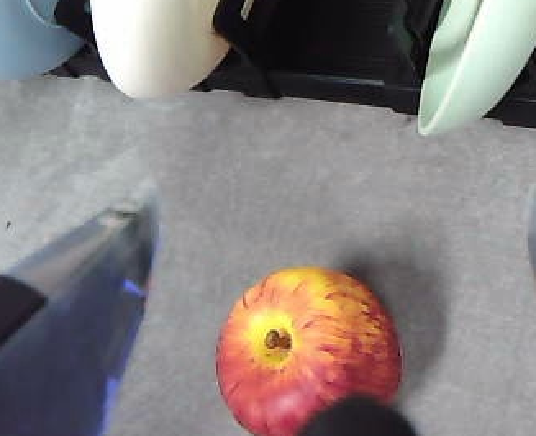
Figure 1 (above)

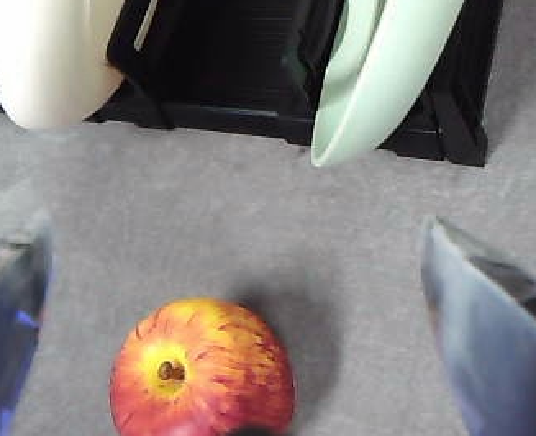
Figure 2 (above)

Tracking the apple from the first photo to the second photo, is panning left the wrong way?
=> no
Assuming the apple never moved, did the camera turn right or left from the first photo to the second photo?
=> right
